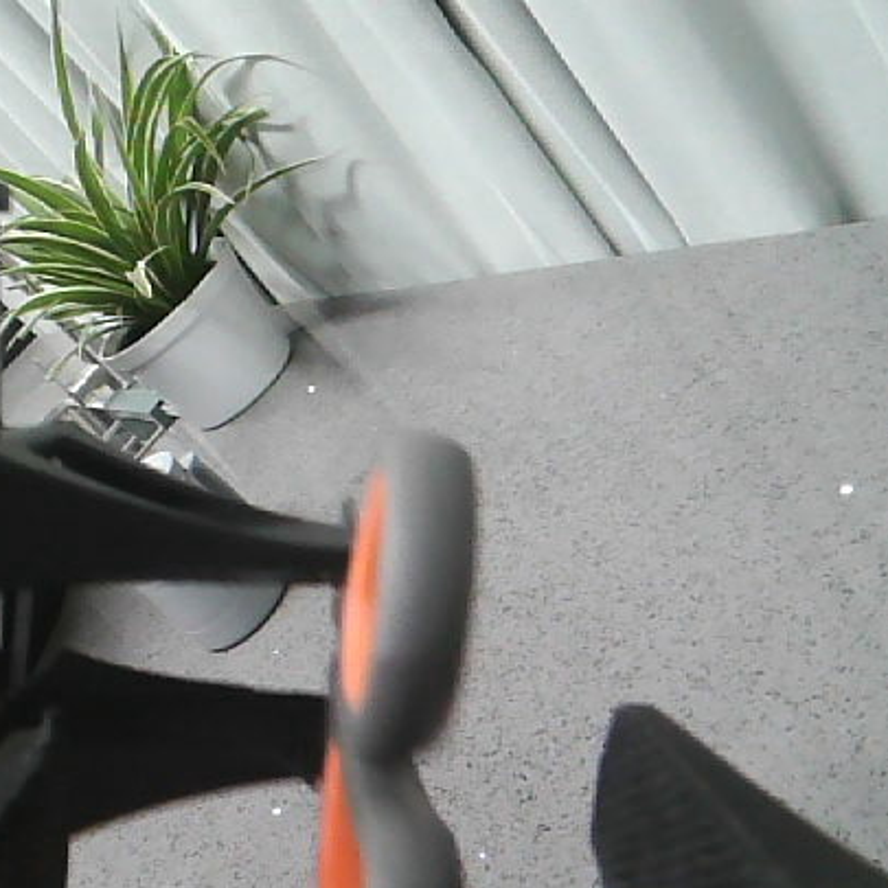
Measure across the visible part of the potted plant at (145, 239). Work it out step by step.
True size ~ 29.6 cm
Endpoints: (100, 351), (219, 61)
Size in the image = sqrt((219 - 100)**2 + (351 - 61)**2) = 313 px
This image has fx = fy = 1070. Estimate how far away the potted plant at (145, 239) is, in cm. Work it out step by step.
Depth = focal length * true size / size in the image = 1070 * 29.6 / 313 = 101.2 cm
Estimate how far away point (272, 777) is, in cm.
21.8
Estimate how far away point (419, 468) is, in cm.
13.8
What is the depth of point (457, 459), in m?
0.138
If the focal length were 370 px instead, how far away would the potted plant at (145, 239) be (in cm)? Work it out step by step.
Depth = focal length * true size / size in the image = 370 * 29.6 / 313 = 35.0 cm
